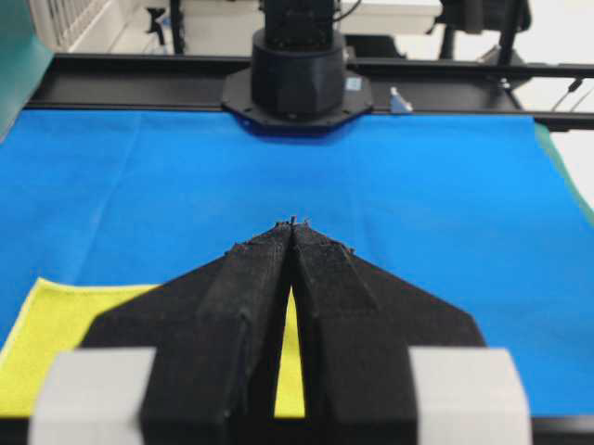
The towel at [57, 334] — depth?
about 0.469 m

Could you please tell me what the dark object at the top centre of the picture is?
It looks like the round black base of a robot arm or similar machine, mounted at the far edge of the table.

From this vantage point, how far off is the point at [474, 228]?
about 0.596 m

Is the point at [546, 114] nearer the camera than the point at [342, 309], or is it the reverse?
the point at [342, 309]

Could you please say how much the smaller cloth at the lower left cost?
The photo can't show its price.

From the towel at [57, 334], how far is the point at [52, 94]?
about 0.443 m

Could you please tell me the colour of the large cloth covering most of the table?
The large cloth is blue.

